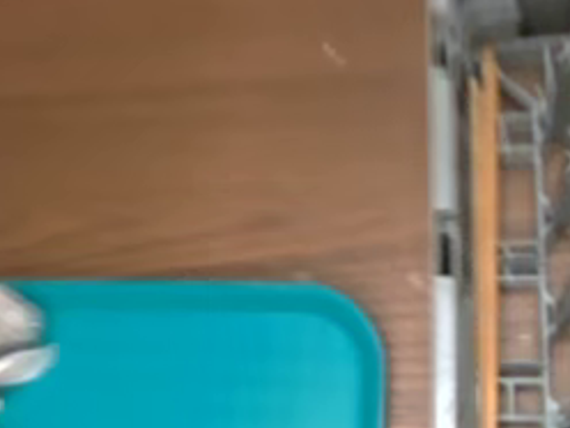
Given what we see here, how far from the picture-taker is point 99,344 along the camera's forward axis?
45.6cm

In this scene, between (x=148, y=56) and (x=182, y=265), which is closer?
(x=182, y=265)

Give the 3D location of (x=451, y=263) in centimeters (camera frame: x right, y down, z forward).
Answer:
(7.1, 2.1, 31.5)

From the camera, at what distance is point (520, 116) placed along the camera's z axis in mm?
412

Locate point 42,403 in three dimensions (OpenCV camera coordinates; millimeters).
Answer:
(-148, 117, 453)

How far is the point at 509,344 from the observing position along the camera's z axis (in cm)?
38.1

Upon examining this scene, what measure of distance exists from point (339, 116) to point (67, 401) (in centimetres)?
24.0

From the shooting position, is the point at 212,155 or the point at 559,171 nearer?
the point at 559,171

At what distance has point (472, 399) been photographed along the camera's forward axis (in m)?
0.335

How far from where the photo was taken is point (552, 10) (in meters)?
0.387

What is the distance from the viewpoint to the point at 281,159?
1.528ft

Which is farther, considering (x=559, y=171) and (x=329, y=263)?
(x=329, y=263)

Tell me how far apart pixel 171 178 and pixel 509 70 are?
0.215 metres

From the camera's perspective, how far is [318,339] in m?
0.420

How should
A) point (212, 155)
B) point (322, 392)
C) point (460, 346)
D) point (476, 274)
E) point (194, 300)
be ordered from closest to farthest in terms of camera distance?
point (460, 346)
point (476, 274)
point (322, 392)
point (194, 300)
point (212, 155)

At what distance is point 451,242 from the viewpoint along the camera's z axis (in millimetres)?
318

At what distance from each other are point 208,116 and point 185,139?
0.069 ft

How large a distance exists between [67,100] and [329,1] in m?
0.190

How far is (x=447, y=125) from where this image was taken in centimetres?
33.4

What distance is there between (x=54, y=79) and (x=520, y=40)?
1.029 feet

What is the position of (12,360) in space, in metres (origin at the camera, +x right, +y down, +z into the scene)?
(-0.166, 0.089, 0.453)

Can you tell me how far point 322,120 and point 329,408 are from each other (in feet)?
0.575

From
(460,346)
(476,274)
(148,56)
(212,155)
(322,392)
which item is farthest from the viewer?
(148,56)
